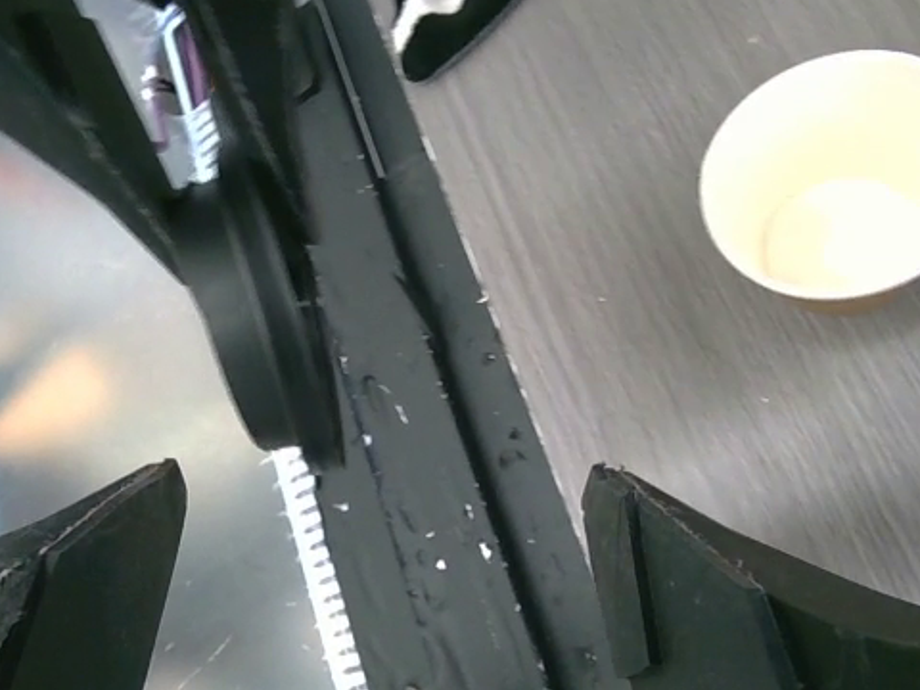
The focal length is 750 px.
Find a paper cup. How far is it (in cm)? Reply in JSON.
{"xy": [848, 177], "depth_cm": 32.3}
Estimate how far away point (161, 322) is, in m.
0.553
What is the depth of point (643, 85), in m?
0.389
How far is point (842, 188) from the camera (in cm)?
33.2
